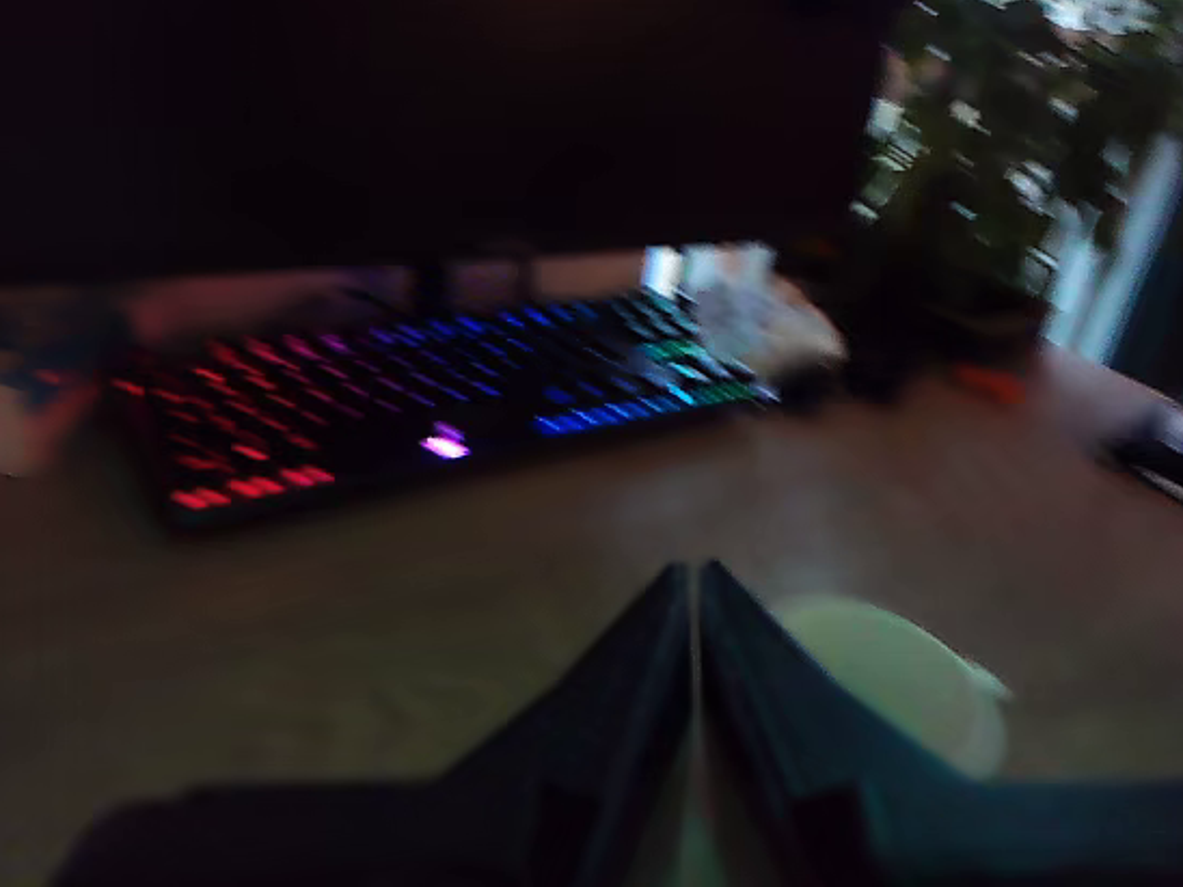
Based on the photo, the length of the keyboard at column 249, row 428 is estimated at 343 mm.
The segment joining the keyboard at column 249, row 428 and the dark monitor at column 245, row 57 has a length of 174 mm.
